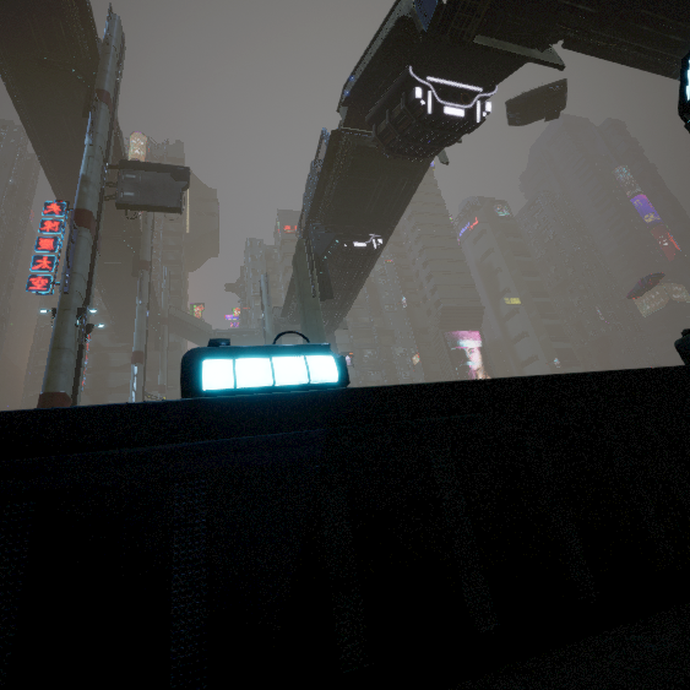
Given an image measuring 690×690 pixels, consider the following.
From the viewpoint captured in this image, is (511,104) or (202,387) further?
(511,104)

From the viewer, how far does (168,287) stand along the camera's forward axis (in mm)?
51667

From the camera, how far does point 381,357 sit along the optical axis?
6782 centimetres

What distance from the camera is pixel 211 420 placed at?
2867 millimetres

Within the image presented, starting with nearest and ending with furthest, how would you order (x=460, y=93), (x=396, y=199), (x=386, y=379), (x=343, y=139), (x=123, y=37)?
(x=460, y=93) < (x=343, y=139) < (x=396, y=199) < (x=123, y=37) < (x=386, y=379)

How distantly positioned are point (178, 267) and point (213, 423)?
6699cm

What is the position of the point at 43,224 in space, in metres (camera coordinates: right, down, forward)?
(-13.83, -5.52, 17.88)

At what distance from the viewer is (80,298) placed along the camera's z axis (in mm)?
16764

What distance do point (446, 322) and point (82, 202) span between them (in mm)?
62053

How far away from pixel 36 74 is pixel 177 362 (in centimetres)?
3864

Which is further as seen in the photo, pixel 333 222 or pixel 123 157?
pixel 123 157

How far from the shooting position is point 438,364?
72113mm

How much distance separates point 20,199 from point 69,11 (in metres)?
65.5

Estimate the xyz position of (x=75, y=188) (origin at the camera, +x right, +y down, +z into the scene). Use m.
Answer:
(-22.01, -12.83, 31.76)

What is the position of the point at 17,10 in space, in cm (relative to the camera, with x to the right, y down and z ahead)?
(-1797, -1839, 2113)

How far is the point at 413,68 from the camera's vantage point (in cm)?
1359

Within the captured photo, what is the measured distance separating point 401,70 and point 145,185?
15.0m

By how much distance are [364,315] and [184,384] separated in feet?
223

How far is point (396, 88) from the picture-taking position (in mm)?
14489

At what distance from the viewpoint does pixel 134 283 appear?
145ft

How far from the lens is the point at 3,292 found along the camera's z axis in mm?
62479

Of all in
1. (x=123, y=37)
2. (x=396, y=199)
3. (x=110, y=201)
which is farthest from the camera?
(x=110, y=201)

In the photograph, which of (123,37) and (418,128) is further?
(123,37)
